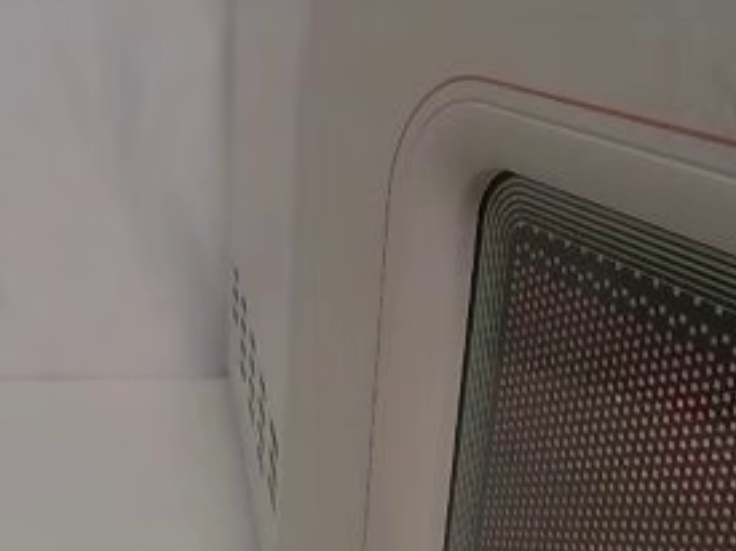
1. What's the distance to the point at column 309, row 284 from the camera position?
about 24.7 cm
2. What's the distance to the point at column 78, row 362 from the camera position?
about 57.4 cm
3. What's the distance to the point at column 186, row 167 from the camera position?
about 54.7 cm
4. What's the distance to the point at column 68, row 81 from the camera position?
about 51.9 cm
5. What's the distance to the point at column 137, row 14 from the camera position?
about 51.4 cm
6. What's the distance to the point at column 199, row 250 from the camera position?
about 56.6 cm
